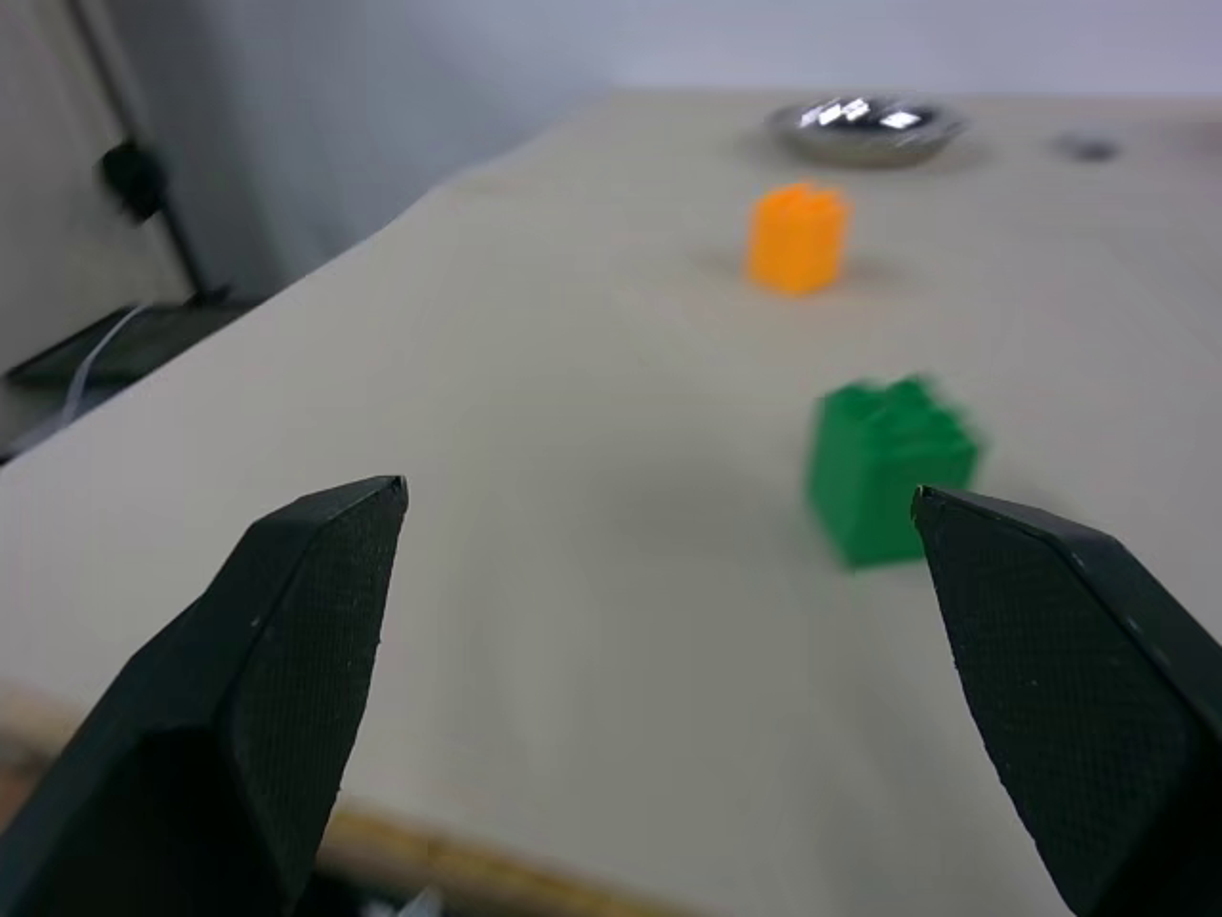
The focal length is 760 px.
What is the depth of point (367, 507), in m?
0.090
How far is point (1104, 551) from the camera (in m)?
0.073
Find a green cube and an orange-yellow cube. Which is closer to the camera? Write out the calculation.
Green cube: at (888, 440), depth ≈ 20.9 cm
Orange-yellow cube: at (799, 224), depth ≈ 36.4 cm
Compare the depths: 20.9 < 36.4
Closer: green cube
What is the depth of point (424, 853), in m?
0.170
